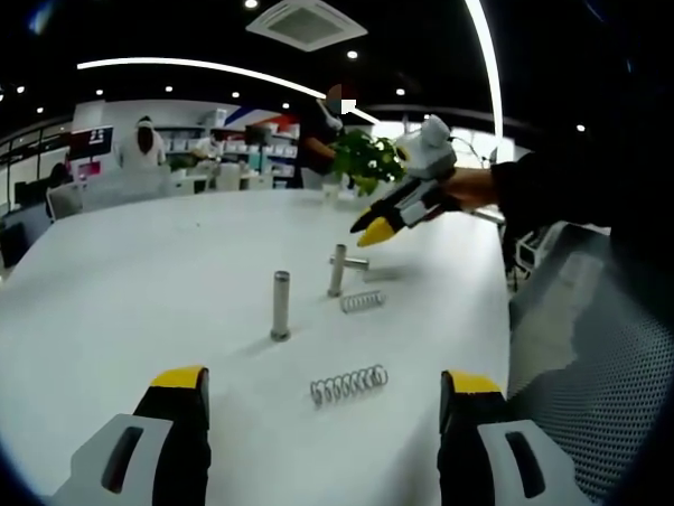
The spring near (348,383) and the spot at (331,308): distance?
3.9 inches

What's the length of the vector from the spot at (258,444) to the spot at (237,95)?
205.4 inches

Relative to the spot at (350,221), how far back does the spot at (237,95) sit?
117.8 inches

